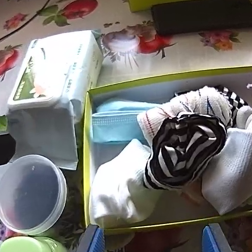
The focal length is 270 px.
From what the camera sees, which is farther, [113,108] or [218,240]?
[113,108]

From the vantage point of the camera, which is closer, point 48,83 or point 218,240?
point 218,240

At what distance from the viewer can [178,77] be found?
0.926 ft

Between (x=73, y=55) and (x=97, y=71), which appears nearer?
(x=73, y=55)

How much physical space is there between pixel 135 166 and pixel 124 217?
0.04m

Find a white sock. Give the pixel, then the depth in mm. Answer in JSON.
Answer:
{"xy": [121, 188], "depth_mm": 205}

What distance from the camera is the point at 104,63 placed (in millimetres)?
355

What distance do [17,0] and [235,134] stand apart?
1.848 ft

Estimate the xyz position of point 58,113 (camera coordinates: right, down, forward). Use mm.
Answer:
(-66, -13, 253)

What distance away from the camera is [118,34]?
384 mm

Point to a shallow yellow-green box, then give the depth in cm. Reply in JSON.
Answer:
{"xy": [204, 77], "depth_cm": 28.0}

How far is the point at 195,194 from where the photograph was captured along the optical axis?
0.21m

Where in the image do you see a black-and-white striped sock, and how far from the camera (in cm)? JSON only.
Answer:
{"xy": [186, 150], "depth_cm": 20.0}

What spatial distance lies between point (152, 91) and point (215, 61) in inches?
3.99

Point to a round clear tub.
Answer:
(33,193)

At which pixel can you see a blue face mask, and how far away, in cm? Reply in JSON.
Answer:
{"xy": [113, 124], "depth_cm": 26.3}

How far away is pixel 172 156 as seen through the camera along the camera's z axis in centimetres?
19.6

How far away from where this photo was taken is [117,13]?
16.38 inches

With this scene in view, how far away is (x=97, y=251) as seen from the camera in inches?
4.02

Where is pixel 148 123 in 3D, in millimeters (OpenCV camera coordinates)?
(20, -2, 234)

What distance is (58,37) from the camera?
311mm

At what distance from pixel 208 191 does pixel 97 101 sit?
0.520 ft
